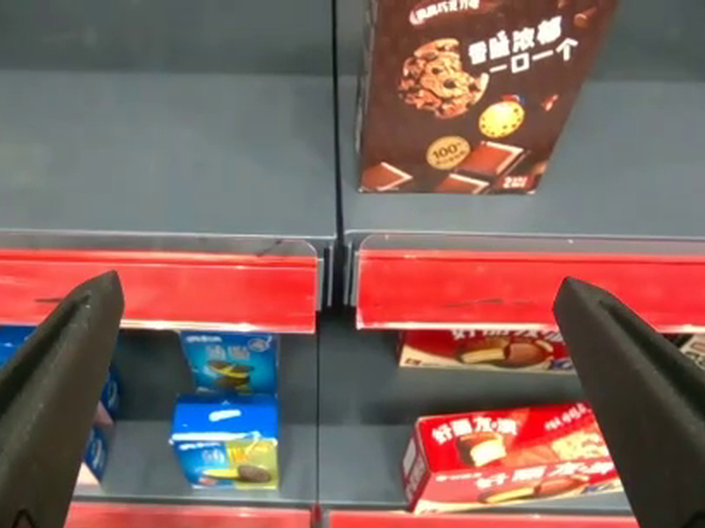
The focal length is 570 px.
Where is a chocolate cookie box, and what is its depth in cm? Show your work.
Pixel: (480, 62)
Edges: (359, 97), (576, 97)
Size in pixels = 576 − 359 = 217 px
Physical size ≈ 9.4 cm
Distance from the camera = focal length × physical size / size in pixels = 570 × 9.4 / 217 = 24.7 cm
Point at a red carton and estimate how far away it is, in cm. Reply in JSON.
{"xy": [490, 458], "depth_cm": 50.7}
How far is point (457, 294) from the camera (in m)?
0.273
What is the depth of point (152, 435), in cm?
61.8
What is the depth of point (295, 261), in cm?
26.7
